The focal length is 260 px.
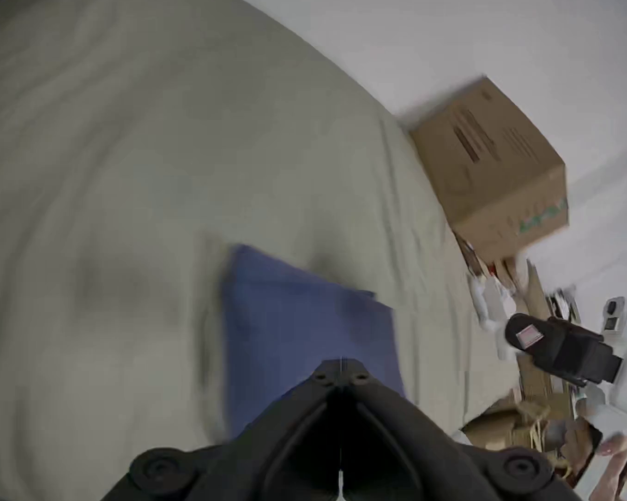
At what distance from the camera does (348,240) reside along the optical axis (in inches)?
14.80

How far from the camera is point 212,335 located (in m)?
0.19

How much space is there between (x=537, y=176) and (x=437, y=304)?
635 millimetres

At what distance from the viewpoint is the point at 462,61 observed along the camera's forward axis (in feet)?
2.71

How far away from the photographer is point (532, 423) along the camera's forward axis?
0.81 metres

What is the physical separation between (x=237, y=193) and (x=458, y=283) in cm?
64.3

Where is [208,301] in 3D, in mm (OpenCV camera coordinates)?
(-86, 41, 203)

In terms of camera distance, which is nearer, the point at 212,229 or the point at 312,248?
the point at 212,229

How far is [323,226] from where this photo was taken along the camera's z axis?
0.35 m

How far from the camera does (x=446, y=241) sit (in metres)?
0.74

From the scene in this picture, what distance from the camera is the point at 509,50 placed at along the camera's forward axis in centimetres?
71.8

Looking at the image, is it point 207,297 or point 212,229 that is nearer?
point 207,297

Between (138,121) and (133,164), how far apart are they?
0.206 feet

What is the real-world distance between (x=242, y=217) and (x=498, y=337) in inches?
36.10

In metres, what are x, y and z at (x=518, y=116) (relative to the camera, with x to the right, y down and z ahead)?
(0.789, -0.540, 0.728)

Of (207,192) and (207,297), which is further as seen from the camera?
(207,192)

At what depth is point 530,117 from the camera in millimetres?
1005

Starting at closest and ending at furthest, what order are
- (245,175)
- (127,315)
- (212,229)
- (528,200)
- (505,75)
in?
(127,315)
(212,229)
(245,175)
(528,200)
(505,75)

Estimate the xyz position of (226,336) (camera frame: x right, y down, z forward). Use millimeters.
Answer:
(-70, 69, 197)

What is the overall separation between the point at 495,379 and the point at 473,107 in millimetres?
1097

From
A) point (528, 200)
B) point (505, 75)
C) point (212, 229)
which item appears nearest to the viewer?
point (212, 229)

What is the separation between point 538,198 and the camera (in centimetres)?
70.9

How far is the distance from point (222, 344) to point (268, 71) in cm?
51.8
